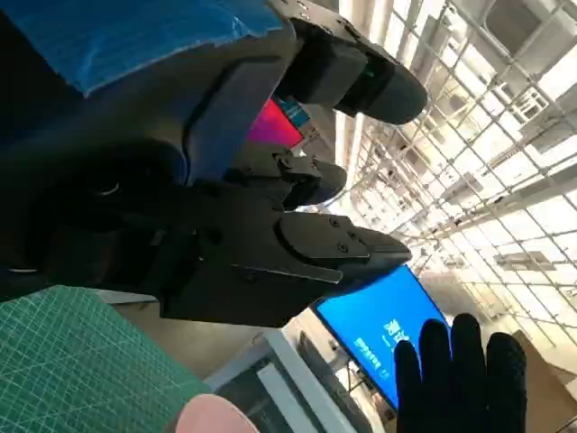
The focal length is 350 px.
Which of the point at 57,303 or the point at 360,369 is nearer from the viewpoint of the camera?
the point at 57,303

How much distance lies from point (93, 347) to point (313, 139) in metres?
4.724

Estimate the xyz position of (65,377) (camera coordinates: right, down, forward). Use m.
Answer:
(-0.207, 0.148, 0.326)

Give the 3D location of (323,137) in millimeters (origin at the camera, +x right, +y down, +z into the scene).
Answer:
(500, -1131, 4930)

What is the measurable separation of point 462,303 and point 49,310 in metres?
5.466

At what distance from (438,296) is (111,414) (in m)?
5.267

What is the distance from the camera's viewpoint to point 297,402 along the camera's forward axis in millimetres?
1081

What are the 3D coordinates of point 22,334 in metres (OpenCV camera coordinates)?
(-0.235, 0.102, 0.310)

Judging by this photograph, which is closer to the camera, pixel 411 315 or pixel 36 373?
pixel 36 373

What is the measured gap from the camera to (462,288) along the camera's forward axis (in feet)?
16.449

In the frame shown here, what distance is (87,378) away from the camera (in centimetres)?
34.9

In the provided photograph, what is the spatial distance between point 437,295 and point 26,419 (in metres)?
5.349

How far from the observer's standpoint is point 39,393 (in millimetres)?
291

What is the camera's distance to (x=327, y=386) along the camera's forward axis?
3.820 feet

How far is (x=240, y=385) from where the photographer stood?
1207mm

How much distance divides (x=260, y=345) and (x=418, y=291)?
1.952 ft

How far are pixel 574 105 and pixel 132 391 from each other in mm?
3348

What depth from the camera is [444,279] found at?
198.51 inches

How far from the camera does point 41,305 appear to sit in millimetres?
351

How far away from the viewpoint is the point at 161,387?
453 mm

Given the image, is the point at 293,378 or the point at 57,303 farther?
the point at 293,378
